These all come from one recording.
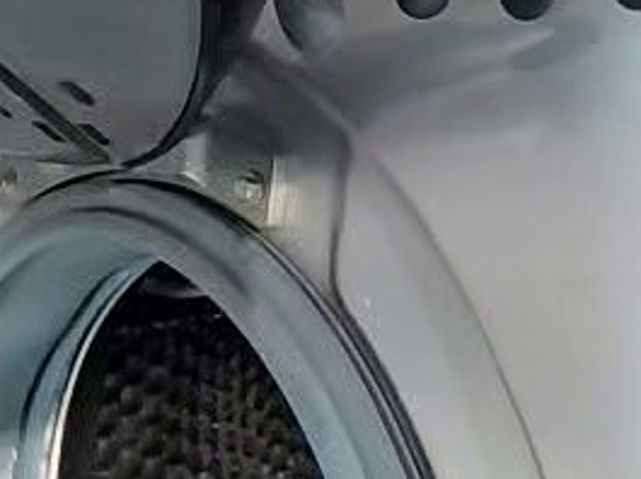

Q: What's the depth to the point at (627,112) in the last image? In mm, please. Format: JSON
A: {"result_mm": 173}
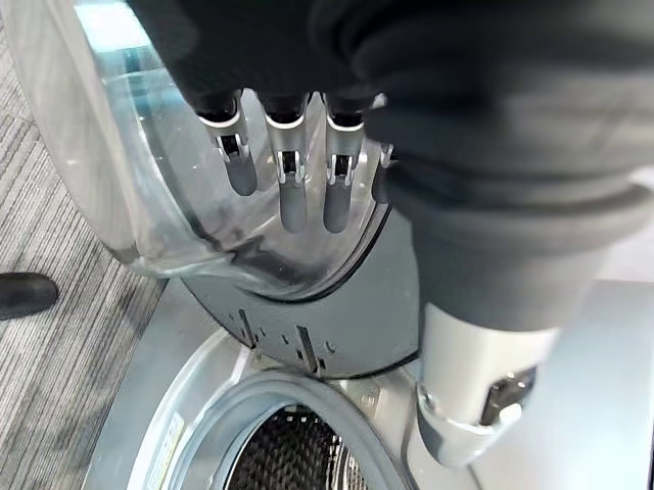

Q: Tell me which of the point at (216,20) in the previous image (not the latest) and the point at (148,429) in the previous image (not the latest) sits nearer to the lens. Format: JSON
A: {"result": "point at (216,20) in the previous image (not the latest)"}
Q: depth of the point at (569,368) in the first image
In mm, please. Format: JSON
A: {"result_mm": 190}
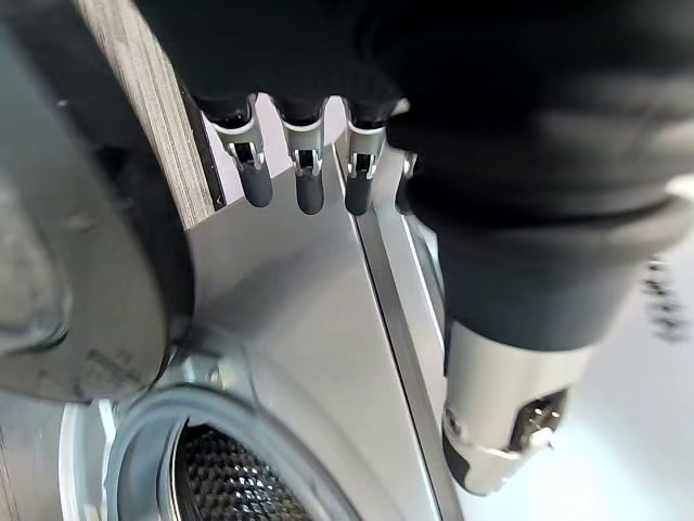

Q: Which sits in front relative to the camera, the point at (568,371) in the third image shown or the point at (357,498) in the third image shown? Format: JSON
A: {"result": "point at (568,371) in the third image shown"}
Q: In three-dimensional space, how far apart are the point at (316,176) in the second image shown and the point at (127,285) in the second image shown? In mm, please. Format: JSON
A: {"result_mm": 518}
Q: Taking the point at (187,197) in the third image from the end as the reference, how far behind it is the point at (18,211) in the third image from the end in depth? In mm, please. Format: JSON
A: {"result_mm": 90}
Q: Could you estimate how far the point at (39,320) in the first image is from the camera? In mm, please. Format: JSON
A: {"result_mm": 441}
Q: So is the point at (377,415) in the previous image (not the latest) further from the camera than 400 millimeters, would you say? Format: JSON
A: {"result": false}
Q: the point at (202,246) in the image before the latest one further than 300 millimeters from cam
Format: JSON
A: {"result": false}
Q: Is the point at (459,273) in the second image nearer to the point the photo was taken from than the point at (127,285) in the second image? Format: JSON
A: {"result": true}
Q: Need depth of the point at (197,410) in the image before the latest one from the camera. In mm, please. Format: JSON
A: {"result_mm": 412}
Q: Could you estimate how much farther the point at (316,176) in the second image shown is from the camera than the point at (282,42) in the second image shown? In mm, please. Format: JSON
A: {"result_mm": 116}
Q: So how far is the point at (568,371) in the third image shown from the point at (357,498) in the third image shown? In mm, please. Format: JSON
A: {"result_mm": 191}
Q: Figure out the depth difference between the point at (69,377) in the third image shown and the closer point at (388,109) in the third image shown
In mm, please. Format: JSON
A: {"result_mm": 150}
